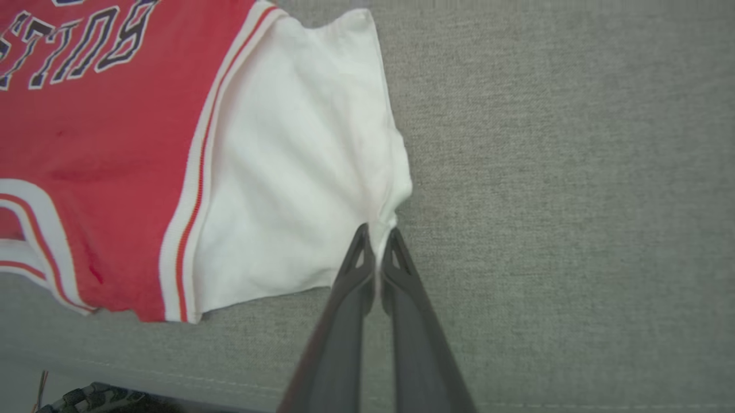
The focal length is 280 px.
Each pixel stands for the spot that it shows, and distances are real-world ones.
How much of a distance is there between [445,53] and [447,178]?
0.060m

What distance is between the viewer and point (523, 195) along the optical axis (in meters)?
0.111

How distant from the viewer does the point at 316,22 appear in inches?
5.69

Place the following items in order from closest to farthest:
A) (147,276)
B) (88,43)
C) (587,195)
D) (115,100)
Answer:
(587,195)
(147,276)
(115,100)
(88,43)

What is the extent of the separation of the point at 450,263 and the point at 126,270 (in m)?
0.147

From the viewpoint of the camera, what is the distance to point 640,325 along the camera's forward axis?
99mm

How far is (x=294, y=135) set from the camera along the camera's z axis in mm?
122

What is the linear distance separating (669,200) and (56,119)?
30.7 cm

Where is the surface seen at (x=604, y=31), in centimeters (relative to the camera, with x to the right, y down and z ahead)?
(10.4, -7.6, 11.7)

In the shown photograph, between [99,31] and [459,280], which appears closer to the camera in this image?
[459,280]

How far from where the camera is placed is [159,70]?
14.8cm

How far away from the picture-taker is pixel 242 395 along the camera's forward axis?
0.423 feet

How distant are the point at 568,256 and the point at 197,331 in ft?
0.538

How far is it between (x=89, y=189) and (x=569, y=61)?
24.0 centimetres

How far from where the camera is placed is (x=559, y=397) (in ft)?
0.333

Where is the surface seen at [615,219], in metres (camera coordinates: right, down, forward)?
(0.094, 0.006, 0.104)

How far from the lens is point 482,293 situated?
0.109 m

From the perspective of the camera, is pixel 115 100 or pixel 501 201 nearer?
pixel 501 201

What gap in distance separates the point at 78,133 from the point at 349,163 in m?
0.159

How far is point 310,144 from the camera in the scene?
120 millimetres

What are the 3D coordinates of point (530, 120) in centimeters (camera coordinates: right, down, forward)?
(6.8, -3.5, 11.5)

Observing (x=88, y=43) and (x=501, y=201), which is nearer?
(x=501, y=201)

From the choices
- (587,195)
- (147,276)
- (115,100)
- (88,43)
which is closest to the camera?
(587,195)
